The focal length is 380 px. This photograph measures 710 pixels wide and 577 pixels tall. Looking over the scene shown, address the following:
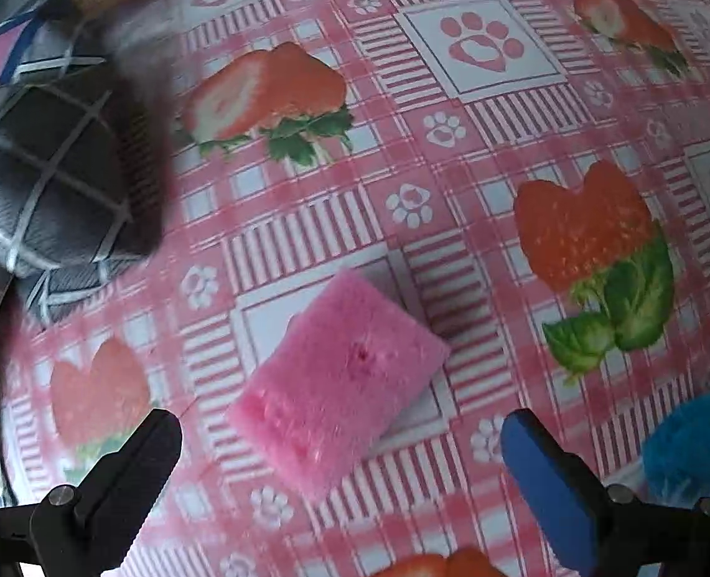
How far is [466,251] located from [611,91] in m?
0.131

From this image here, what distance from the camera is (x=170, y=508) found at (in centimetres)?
14.0

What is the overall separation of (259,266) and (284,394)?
5.6 centimetres

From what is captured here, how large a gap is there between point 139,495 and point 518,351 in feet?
0.443

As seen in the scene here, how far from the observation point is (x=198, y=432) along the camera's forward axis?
144 mm

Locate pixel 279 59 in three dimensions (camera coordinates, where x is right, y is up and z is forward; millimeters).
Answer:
(-38, 119, 170)

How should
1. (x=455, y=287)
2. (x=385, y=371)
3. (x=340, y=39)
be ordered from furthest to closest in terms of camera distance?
(x=340, y=39) → (x=455, y=287) → (x=385, y=371)

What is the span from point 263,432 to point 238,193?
101 mm

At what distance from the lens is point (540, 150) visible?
0.148m

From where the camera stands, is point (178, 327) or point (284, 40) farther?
point (284, 40)

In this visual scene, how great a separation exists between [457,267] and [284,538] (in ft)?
0.434

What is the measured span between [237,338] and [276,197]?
0.200ft

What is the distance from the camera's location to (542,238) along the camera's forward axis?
0.142 meters

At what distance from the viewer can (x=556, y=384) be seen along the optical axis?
13.3 cm

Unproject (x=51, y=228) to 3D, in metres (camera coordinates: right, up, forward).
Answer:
(-0.131, 0.028, 0.126)

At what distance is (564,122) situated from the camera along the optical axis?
0.149 m

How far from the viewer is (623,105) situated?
148 millimetres

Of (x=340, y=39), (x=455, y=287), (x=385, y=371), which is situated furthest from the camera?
(x=340, y=39)

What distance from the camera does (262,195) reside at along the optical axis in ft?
0.518

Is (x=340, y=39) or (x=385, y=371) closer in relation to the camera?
(x=385, y=371)

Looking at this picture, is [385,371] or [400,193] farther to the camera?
[400,193]

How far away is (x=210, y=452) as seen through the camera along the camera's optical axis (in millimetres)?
142

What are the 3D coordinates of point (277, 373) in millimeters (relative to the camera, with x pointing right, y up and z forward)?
(-26, -28, 122)
